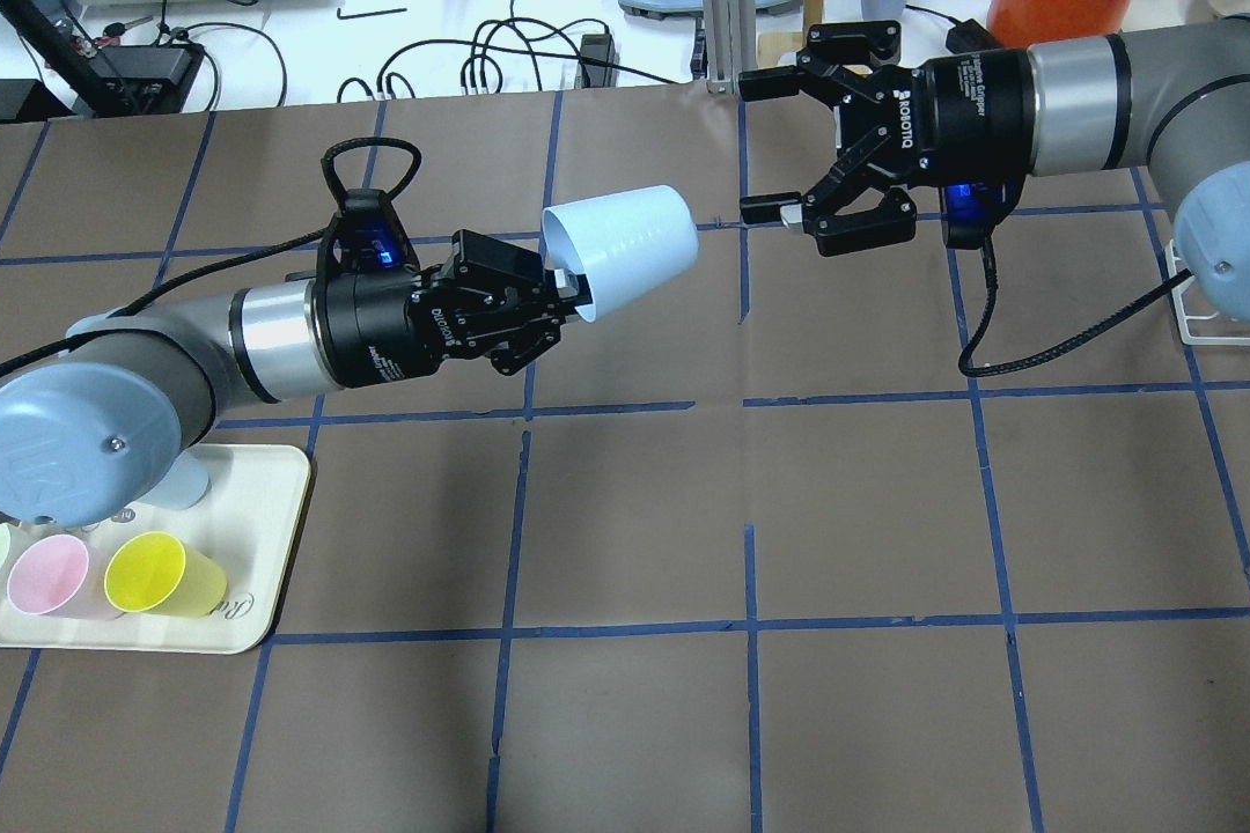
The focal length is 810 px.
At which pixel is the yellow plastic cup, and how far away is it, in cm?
(156, 573), 80.7 cm
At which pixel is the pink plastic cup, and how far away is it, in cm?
(54, 575), 79.8 cm
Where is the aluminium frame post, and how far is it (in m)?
(730, 26), 0.974 m
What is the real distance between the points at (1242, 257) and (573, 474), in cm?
65.0
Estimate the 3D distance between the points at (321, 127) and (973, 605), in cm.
102.2
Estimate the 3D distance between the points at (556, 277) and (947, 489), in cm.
48.0
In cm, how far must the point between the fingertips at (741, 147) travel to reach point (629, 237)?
9.2
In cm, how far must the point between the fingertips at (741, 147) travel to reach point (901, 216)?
11.7
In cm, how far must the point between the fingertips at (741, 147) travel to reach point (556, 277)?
14.7
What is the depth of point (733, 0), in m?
0.943
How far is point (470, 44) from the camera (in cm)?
118.4
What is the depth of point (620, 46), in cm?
122.5
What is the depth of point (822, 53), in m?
0.519
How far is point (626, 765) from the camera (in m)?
0.740
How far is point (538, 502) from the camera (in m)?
0.847
